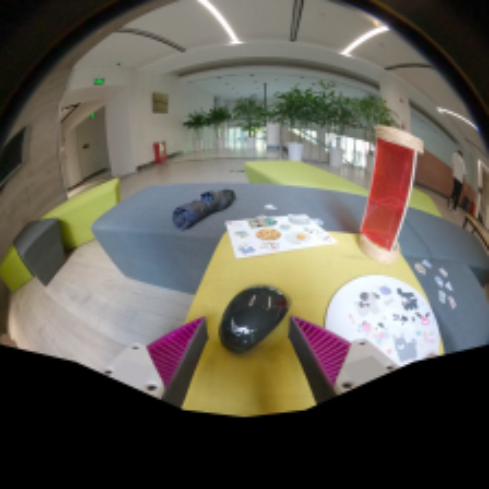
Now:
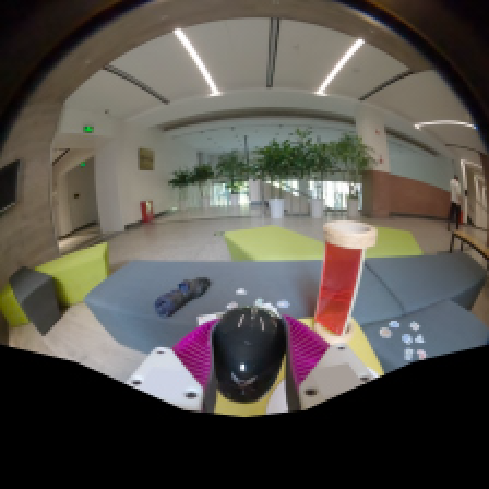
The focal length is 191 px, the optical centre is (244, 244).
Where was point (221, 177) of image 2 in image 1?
[238, 120]
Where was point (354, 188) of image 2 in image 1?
[375, 146]
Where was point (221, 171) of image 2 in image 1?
[238, 114]
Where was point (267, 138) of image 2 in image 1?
[288, 85]
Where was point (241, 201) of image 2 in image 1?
[257, 145]
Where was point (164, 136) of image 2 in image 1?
[179, 81]
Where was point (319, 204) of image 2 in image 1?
[339, 154]
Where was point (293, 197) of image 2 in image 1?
[312, 145]
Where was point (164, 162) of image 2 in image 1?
[179, 105]
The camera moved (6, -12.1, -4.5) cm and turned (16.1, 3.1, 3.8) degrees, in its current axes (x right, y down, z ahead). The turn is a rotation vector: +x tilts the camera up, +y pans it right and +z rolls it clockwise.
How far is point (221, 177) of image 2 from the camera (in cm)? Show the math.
In image 1: (238, 120)
Lens distortion: too large to triangulate
Estimated depth: about 583.9 cm
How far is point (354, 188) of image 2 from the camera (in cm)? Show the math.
In image 1: (375, 146)
Lens distortion: too large to triangulate
Estimated depth: about 409.0 cm
